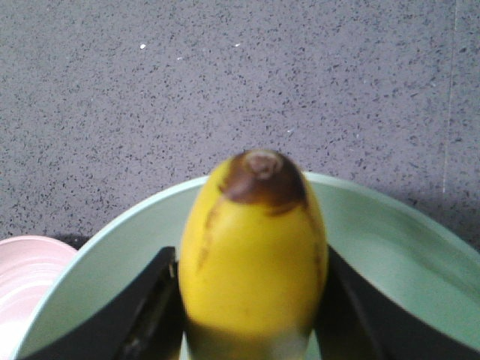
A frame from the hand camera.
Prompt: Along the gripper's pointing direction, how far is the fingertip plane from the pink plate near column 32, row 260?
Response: 127mm

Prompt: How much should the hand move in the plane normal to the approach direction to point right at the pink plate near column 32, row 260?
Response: 150mm to the left, then 82mm down

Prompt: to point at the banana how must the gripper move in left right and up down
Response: 0mm to the right, then 25mm up

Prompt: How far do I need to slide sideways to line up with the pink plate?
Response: 150mm to the left

